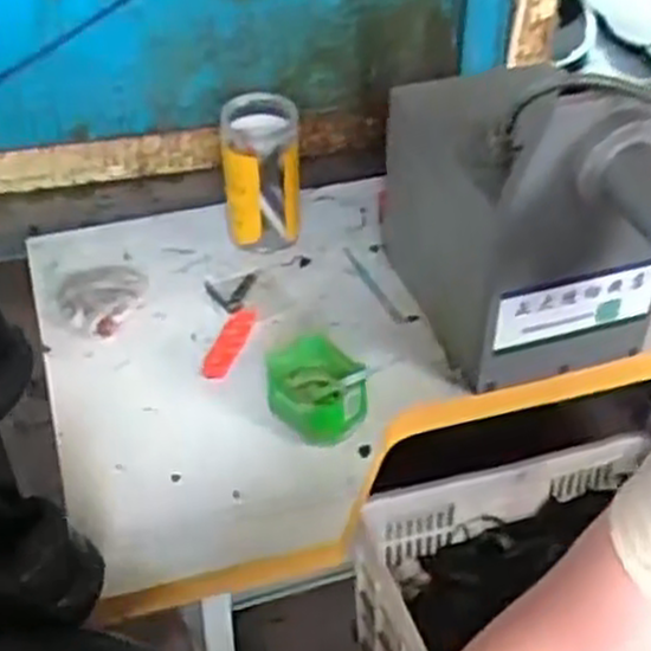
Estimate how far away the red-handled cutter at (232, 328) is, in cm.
101.7
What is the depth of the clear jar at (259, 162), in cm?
107.7
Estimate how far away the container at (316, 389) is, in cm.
90.1
